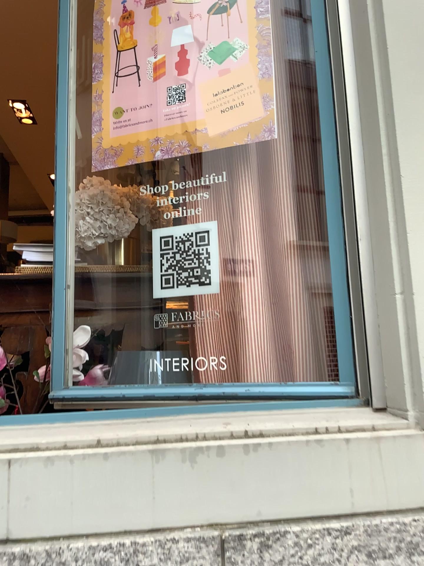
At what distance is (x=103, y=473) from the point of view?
0.85 meters

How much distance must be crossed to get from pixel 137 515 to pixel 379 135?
0.92 metres

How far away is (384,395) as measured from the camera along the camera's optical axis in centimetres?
103

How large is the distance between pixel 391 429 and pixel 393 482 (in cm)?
10

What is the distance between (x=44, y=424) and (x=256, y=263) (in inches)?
29.1

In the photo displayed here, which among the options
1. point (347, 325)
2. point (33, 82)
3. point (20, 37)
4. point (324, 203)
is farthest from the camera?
point (33, 82)

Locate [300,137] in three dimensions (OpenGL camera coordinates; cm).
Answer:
(30, 46, -156)

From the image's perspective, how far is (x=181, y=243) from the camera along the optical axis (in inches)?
53.9

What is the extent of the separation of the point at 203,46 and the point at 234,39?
0.10 metres

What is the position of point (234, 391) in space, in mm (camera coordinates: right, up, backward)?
(57, -282, -1162)

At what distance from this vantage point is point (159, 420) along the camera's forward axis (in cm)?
94

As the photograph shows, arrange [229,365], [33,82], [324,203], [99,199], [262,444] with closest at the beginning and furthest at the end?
[262,444], [324,203], [229,365], [99,199], [33,82]

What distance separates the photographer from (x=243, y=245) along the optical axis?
1390mm

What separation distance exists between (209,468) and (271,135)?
998 millimetres

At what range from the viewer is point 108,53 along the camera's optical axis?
1551mm

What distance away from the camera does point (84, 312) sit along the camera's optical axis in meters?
1.70

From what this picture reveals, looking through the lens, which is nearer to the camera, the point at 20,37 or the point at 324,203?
the point at 324,203

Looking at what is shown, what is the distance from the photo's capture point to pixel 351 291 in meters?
1.12

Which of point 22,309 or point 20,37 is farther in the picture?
point 20,37

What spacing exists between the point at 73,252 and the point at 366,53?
1.10 metres

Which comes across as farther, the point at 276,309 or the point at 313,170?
the point at 313,170

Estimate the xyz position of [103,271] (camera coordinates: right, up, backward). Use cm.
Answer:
(-39, 2, -173)

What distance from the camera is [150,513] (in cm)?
84
